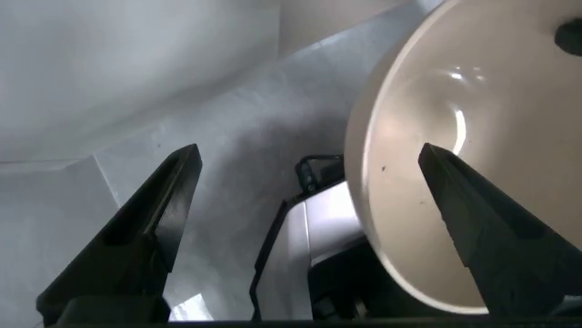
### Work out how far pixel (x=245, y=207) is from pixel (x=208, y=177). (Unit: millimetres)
Just about 103 millimetres.

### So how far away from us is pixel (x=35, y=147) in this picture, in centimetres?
About 35.7 centimetres.

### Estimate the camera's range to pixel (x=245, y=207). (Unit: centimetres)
I'd estimate 64.5 centimetres.

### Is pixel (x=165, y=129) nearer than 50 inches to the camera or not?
yes

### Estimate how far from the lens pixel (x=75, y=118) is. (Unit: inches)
The camera is 13.1 inches from pixel (x=75, y=118).

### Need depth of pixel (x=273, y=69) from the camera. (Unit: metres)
Approximately 0.612 metres.

